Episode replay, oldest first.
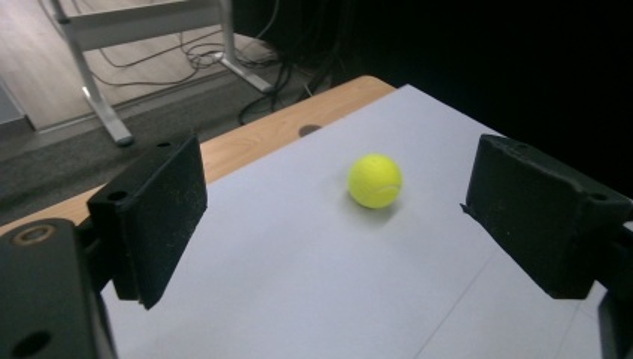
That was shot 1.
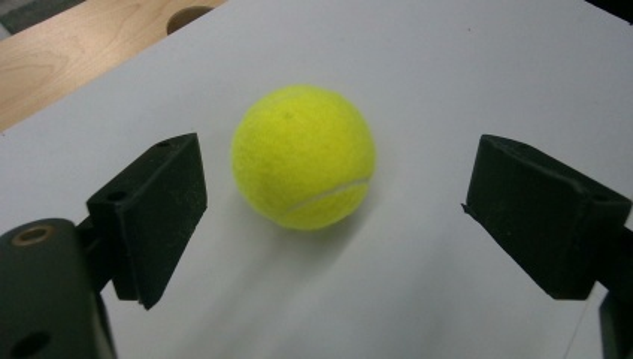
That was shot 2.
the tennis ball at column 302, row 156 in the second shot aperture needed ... 6 centimetres
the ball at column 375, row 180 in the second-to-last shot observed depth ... 37 centimetres
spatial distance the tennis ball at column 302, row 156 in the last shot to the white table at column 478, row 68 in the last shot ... 19 centimetres
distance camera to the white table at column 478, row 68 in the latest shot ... 24 centimetres
